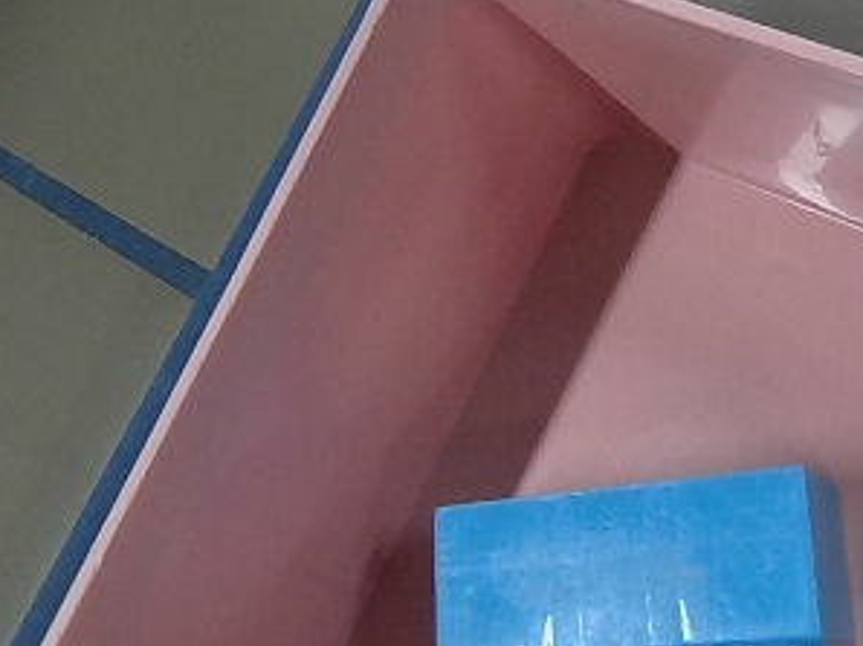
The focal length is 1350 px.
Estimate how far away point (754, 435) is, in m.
0.35
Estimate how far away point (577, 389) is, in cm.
37.0
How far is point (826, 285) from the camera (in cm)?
35.4
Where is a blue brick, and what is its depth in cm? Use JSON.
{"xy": [606, 589], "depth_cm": 31.6}
